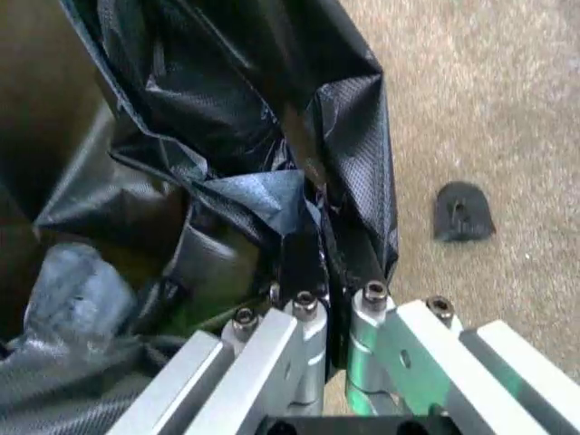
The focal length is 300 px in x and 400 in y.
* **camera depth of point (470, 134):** 36.5 centimetres.
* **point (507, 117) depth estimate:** 35.7 centimetres.
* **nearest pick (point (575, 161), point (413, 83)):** Point (575, 161).
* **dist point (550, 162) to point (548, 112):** 4.9 centimetres.
